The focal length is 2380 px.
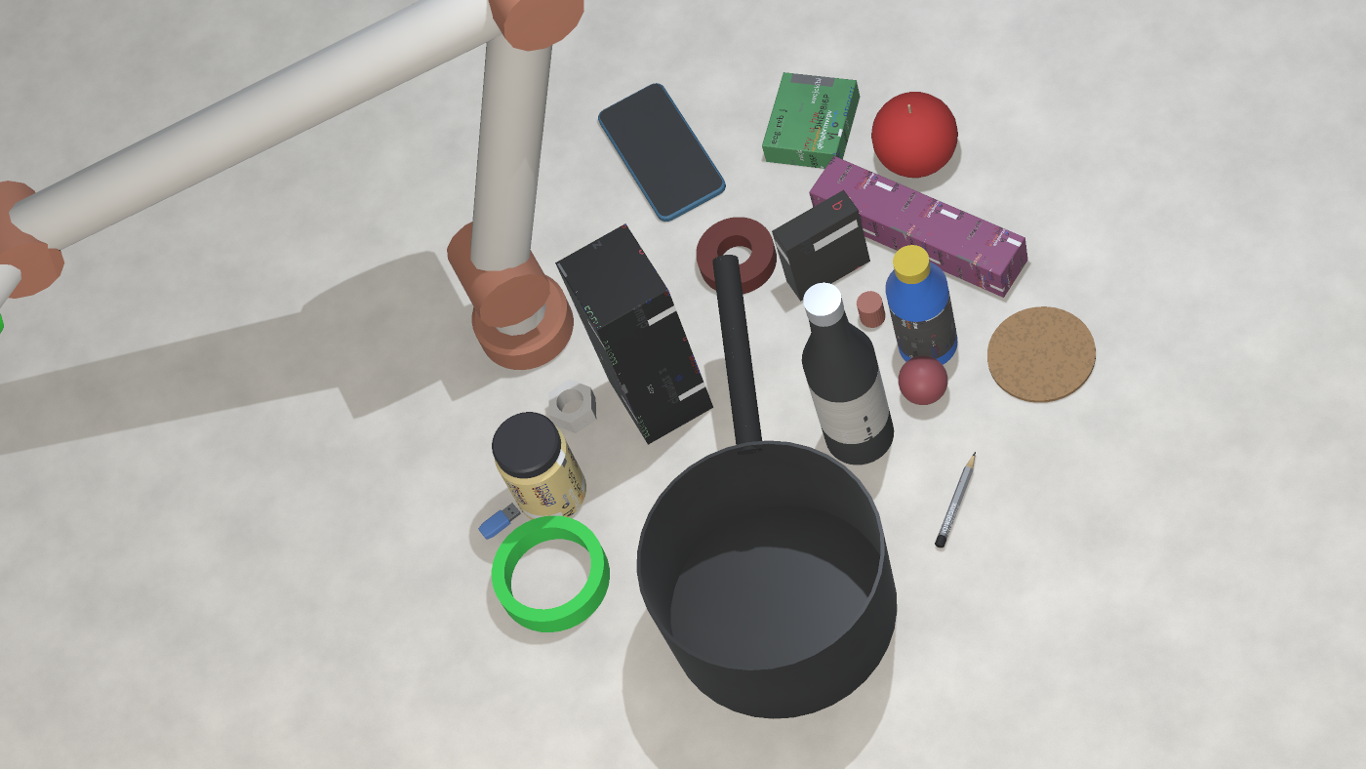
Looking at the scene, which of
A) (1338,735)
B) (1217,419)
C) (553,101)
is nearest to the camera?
(1338,735)

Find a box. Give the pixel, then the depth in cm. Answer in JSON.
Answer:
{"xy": [927, 226], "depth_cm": 209.7}

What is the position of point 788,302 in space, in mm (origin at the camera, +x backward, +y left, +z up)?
(-2134, -95, 74)

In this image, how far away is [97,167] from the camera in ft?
6.383

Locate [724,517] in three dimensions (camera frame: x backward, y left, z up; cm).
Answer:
(-202.7, -3.5, -11.3)

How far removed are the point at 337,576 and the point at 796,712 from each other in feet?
1.429

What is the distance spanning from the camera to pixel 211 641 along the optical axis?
2.081 m

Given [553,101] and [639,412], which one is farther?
[553,101]

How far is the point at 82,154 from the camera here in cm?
237.2

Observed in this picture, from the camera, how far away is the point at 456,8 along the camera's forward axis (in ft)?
5.944

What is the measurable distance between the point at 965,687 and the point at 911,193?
1.498 ft

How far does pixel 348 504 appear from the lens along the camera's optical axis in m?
2.121

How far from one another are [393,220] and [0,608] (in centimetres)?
50.7

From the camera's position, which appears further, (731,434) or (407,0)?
(407,0)

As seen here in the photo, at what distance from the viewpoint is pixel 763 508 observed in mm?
2035

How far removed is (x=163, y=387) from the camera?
221.9cm

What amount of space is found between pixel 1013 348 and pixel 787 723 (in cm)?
38.6

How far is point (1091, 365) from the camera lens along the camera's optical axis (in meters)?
2.041
